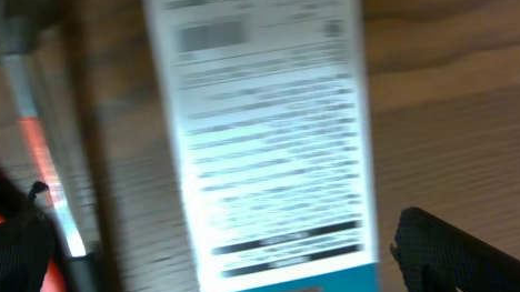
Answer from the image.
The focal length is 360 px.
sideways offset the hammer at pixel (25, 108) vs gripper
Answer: Left 6.8 centimetres
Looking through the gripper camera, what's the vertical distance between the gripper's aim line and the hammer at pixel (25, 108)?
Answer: Up 1.9 centimetres
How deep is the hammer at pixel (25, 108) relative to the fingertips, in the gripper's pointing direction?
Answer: 4.0 centimetres
